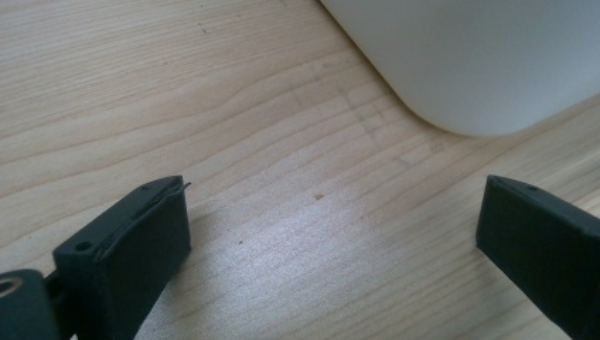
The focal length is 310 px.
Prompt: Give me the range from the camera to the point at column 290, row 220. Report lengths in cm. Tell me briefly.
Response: About 10 cm from the camera.

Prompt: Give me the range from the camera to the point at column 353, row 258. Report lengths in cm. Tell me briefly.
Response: About 10 cm from the camera.

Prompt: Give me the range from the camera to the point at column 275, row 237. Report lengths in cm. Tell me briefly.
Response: About 10 cm from the camera.

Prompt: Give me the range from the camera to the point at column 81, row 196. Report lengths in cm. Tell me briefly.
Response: About 11 cm from the camera.

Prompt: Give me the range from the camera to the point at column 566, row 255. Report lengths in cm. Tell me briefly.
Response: About 6 cm from the camera.

